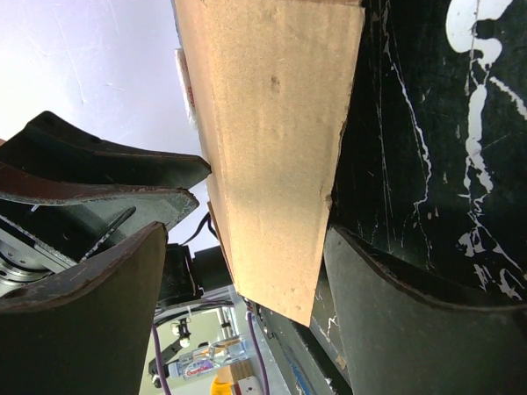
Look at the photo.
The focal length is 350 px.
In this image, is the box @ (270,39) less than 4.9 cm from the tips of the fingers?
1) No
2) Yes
1
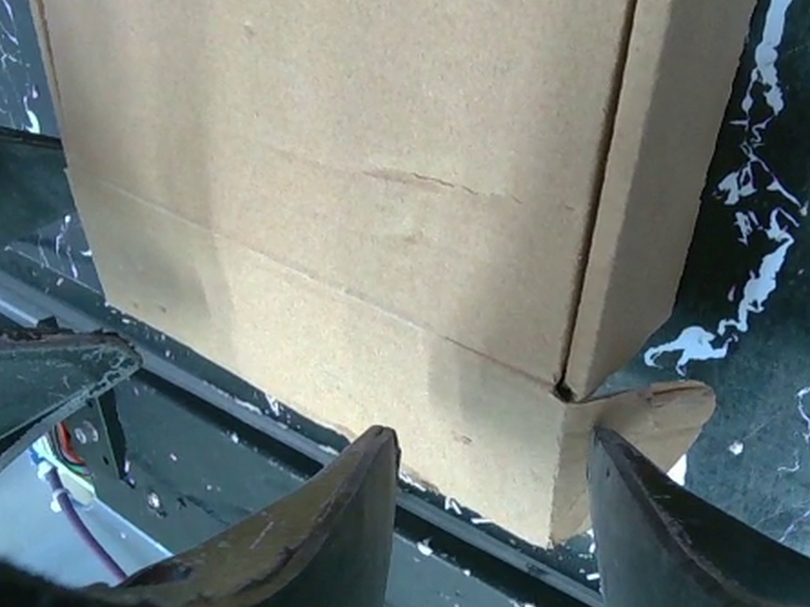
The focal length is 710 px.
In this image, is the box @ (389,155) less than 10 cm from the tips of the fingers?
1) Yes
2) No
1
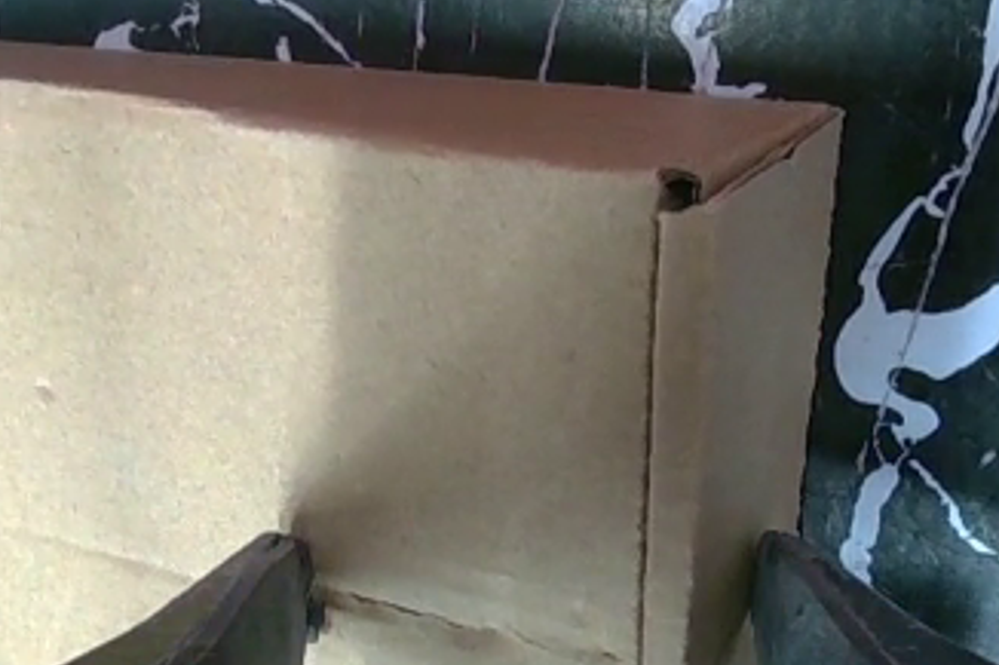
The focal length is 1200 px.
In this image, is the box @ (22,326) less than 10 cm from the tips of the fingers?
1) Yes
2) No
1
